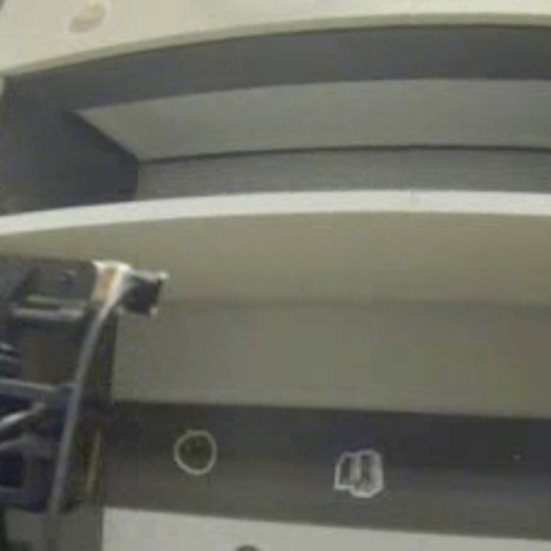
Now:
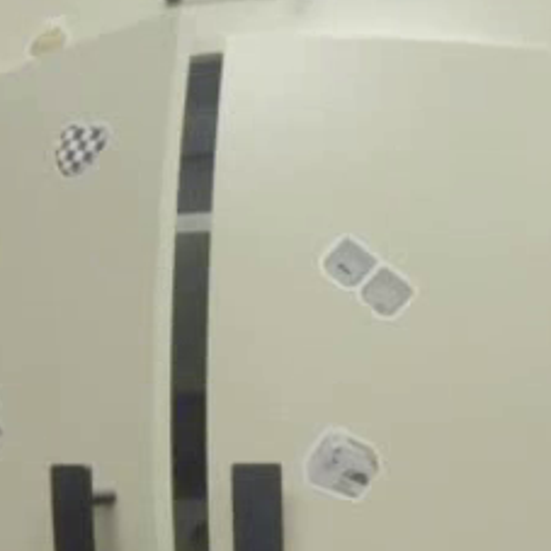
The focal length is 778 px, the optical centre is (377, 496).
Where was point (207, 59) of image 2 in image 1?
[252, 35]
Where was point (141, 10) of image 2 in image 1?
out of view
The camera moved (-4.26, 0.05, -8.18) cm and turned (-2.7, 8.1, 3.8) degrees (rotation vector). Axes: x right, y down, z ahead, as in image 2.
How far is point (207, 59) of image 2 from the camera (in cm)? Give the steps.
Same point in image 1: (252, 35)
Lens distortion: too large to triangulate
Depth by eye ≈ 47.6 cm
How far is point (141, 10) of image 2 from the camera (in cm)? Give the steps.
Same point in image 1: out of view, so can't triangulate
Depth by eye ≈ 47.5 cm
